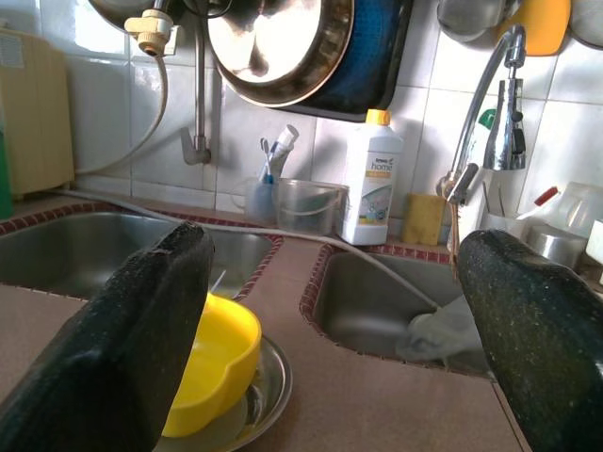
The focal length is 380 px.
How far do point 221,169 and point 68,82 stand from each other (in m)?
0.37

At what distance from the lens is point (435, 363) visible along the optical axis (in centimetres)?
55.7

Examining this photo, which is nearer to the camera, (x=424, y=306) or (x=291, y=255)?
(x=291, y=255)

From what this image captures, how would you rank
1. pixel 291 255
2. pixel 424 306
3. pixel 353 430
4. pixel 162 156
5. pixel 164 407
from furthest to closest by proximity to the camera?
pixel 162 156
pixel 424 306
pixel 291 255
pixel 353 430
pixel 164 407

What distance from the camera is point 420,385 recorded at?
0.32 m

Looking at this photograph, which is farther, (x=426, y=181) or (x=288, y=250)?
(x=426, y=181)

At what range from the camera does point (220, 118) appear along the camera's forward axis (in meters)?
0.74

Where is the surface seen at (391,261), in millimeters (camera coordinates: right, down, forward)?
(156, 72, 656)

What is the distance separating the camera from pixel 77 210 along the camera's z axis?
2.326ft

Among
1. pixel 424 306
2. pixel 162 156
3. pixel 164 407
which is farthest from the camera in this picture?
pixel 162 156

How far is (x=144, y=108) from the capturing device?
0.76 m

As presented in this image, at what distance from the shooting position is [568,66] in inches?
24.31

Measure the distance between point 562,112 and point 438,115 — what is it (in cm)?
19.9

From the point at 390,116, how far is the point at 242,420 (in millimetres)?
523

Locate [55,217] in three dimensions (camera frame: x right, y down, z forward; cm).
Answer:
(-43.4, -0.3, 66.5)

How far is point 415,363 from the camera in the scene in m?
0.35

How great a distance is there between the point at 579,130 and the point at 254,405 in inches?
27.04

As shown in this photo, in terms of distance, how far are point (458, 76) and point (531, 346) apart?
682mm

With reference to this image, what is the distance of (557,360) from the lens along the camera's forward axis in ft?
0.21

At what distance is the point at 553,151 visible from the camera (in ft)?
2.13

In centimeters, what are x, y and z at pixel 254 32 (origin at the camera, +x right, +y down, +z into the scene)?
(-7.6, -30.6, 61.7)

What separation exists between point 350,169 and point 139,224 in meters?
0.41

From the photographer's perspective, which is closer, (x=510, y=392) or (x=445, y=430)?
(x=510, y=392)
